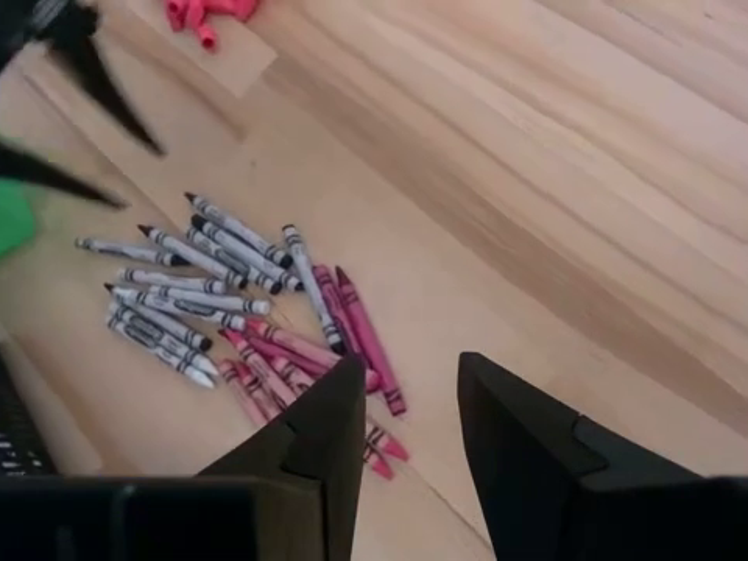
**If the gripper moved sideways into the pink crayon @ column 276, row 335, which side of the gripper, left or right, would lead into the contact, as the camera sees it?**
left

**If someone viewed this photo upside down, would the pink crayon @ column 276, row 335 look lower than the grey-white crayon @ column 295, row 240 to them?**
no

